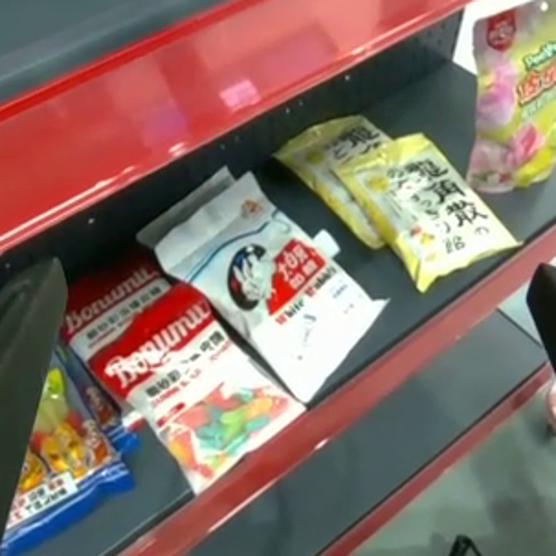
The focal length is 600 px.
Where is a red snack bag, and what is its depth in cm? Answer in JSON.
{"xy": [173, 366], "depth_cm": 55.7}
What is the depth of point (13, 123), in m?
0.18
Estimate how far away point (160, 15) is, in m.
0.20
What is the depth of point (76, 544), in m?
0.51
